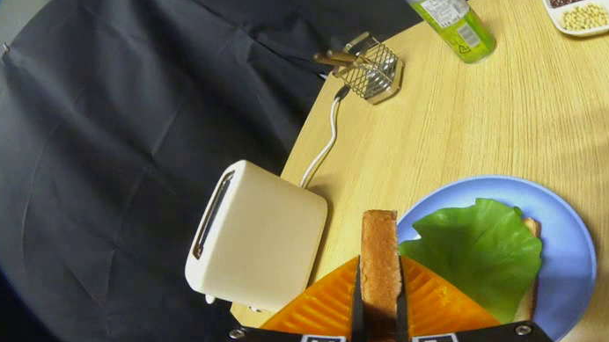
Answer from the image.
proximity winner the greens seen at (481, 251) vs the blue plate seen at (571, 246) ... blue plate
proximity winner the point at (460, 199) vs the point at (568, 210) ... point at (568, 210)
proximity winner the point at (303, 91) vs the point at (258, 248) ... point at (258, 248)
proximity winner the point at (411, 54) vs the point at (238, 11) ... point at (411, 54)
